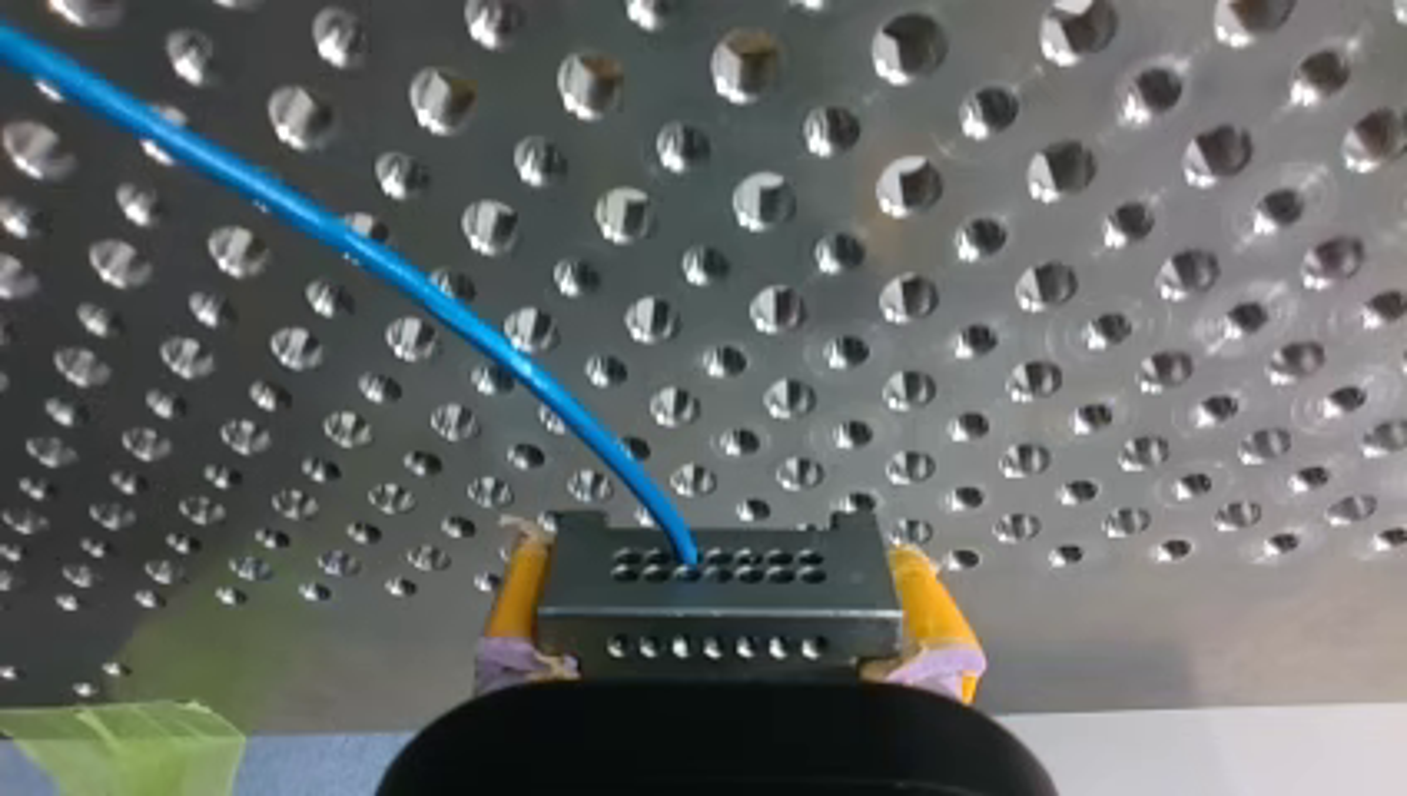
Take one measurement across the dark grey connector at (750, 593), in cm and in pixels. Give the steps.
Actual size ~ 4.2 cm
Opposite edges: (532, 593), (897, 593)
Size in the image = 897 - 532 = 365 px
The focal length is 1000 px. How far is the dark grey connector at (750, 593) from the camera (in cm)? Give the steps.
Depth = focal length * actual size / size in the image = 1000 * 4.2 / 365 = 11.5 cm
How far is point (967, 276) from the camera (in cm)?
14.9
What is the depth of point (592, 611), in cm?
11.1
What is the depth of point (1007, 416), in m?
0.17
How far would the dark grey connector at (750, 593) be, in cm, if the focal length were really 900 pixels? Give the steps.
Depth = focal length * actual size / size in the image = 900 * 4.2 / 365 = 10.4 cm
